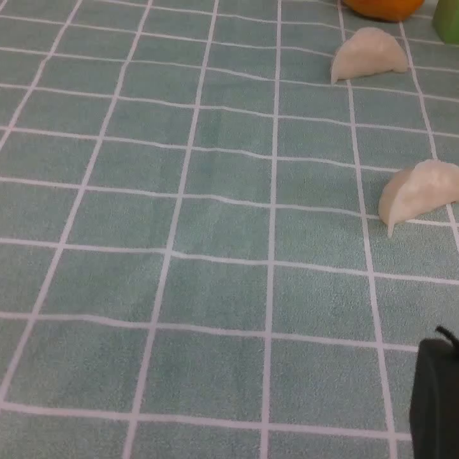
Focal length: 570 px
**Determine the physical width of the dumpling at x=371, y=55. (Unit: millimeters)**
For the dumpling at x=371, y=55, the width is 32 mm.

